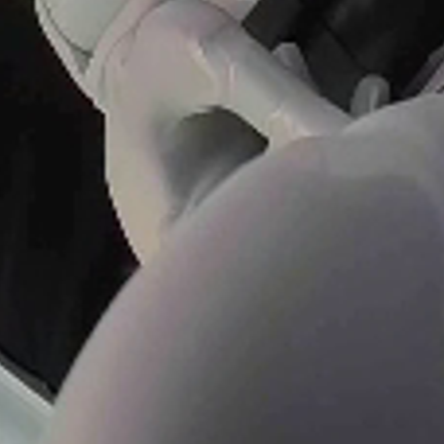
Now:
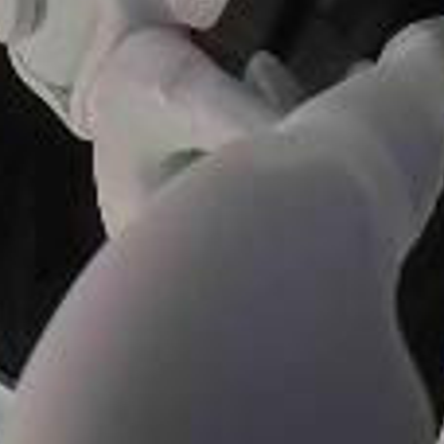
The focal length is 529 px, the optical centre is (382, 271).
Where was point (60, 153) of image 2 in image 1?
[62, 125]
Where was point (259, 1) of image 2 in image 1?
[277, 9]
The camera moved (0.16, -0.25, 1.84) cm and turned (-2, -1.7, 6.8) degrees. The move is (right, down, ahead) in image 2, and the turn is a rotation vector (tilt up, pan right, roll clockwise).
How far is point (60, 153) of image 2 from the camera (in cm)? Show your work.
In image 1: (62, 125)
Lens distortion: too large to triangulate
Estimated depth ≈ 106.9 cm
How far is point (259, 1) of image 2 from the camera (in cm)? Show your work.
In image 1: (277, 9)
Lens distortion: too large to triangulate
Estimated depth ≈ 108.8 cm
